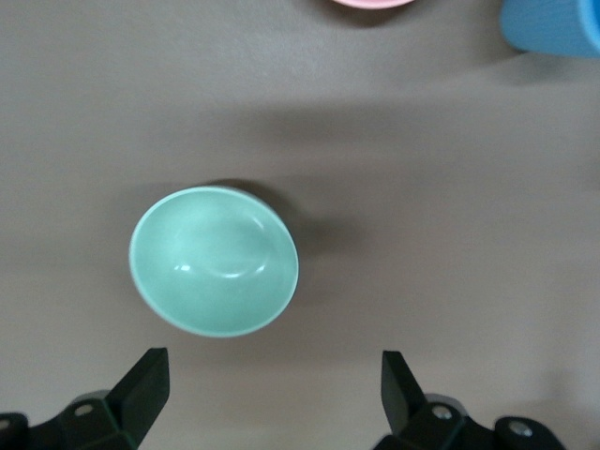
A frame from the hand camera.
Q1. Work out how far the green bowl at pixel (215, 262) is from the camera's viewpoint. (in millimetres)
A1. The camera is 337 mm from the green bowl at pixel (215, 262).

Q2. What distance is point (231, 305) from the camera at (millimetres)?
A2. Somewhere near 334 mm.

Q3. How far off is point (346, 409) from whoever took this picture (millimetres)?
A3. About 422 mm.

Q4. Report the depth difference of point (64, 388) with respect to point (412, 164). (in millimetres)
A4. 93 mm behind.

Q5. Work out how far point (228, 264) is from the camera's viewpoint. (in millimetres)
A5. Depth: 339 mm.

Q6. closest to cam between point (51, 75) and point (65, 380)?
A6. Going with point (51, 75).

